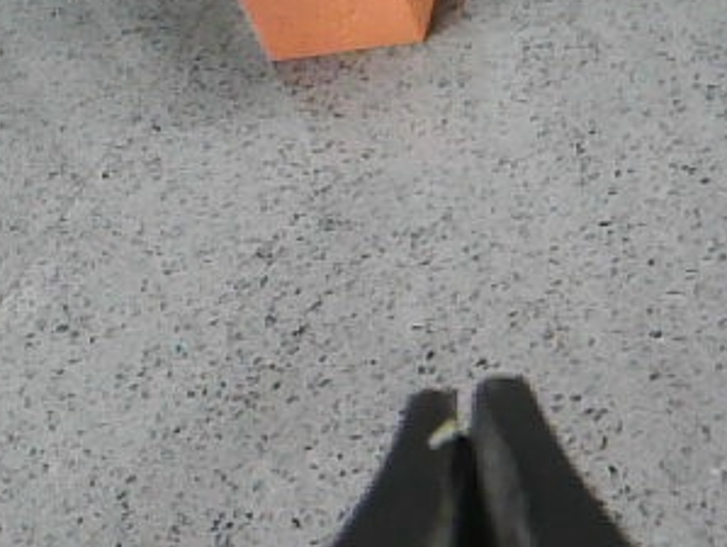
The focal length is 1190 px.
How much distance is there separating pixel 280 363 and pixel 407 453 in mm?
237

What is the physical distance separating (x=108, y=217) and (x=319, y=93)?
81 millimetres

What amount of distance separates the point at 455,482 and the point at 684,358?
0.209 meters

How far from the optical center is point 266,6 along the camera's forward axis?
41.2cm

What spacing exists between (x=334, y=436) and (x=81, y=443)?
75 millimetres

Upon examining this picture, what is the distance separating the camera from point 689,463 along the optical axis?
27.3 centimetres

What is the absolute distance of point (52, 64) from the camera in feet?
1.568

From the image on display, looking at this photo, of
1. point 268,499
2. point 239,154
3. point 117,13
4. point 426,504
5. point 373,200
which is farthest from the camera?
point 117,13

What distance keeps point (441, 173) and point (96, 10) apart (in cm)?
20.3

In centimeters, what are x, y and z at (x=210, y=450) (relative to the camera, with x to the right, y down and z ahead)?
(-3.9, 4.6, 32.4)

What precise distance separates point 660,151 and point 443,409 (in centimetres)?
24.8

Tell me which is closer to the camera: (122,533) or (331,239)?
(122,533)

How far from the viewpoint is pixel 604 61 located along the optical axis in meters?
0.372

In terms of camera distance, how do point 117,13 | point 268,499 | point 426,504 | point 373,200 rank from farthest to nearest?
point 117,13
point 373,200
point 268,499
point 426,504

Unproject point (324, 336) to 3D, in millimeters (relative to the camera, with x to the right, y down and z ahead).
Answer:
(-11, 17, 336)

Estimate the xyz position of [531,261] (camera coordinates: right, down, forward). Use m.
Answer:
(0.046, -0.003, 0.328)

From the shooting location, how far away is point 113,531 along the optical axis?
0.318m

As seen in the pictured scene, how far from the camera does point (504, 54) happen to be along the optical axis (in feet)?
1.283

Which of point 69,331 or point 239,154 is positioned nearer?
point 69,331

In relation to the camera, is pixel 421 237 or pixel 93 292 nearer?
pixel 421 237

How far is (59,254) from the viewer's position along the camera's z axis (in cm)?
39.8

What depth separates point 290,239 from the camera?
36.6 cm

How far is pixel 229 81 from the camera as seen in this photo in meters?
0.432
